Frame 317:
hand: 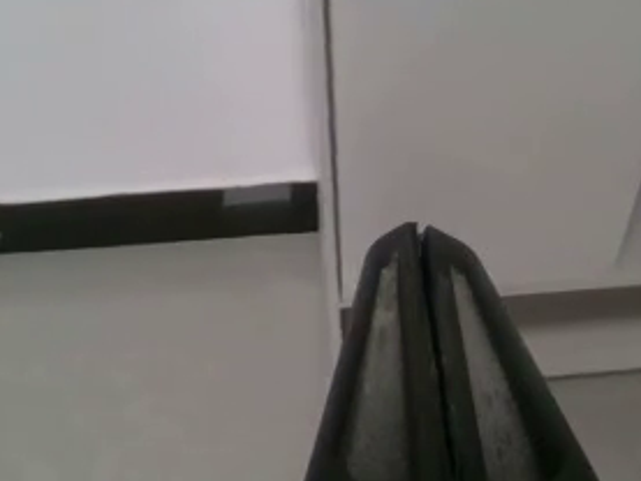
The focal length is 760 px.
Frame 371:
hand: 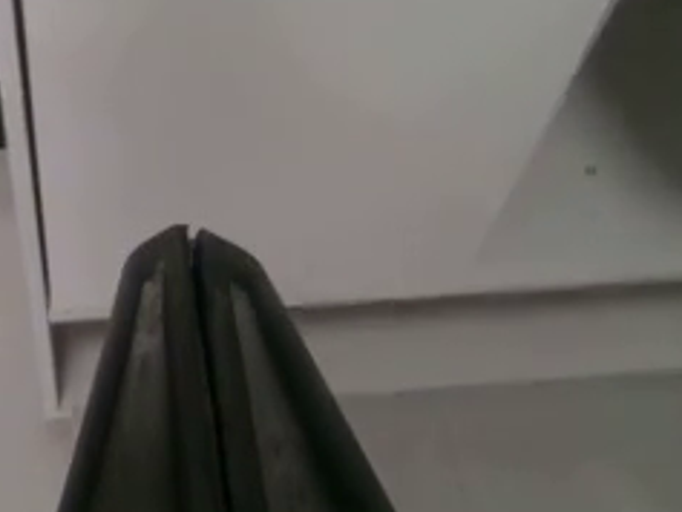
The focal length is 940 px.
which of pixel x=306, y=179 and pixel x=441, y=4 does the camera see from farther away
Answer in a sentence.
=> Of the two, pixel x=306, y=179 and pixel x=441, y=4, the farther is pixel x=306, y=179.
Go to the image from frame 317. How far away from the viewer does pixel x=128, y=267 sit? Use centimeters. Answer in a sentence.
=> Seen from the camera, pixel x=128, y=267 lies at a depth of 71.1 cm.
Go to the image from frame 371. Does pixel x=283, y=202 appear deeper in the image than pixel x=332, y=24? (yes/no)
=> Yes.
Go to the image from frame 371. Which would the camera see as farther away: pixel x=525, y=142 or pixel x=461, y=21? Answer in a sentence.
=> Out of pixel x=525, y=142 and pixel x=461, y=21, the one further from the camera is pixel x=525, y=142.
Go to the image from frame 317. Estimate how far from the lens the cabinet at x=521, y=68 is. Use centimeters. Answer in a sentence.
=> Looking through the camera, the cabinet at x=521, y=68 is about 41.4 cm away.
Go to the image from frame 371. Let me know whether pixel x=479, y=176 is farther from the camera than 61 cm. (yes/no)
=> No.
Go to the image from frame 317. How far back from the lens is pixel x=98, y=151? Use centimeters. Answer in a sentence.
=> Seen from the camera, pixel x=98, y=151 lies at a depth of 67.3 cm.
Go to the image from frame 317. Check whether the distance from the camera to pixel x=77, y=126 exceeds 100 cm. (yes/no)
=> No.
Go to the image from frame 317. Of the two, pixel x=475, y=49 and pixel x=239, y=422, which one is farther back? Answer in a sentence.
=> Depth comparison of pixel x=475, y=49 and pixel x=239, y=422: the farther is pixel x=239, y=422.
